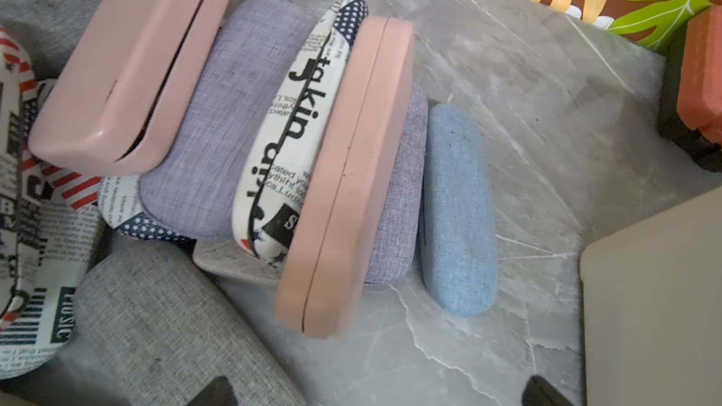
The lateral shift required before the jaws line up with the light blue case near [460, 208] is 6.1 centimetres to the right.
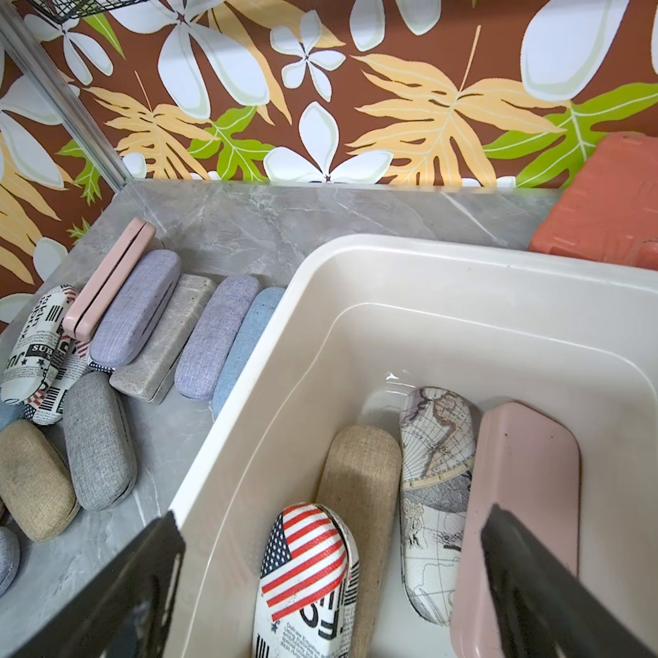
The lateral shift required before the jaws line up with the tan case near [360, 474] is 3.0 centimetres to the right.
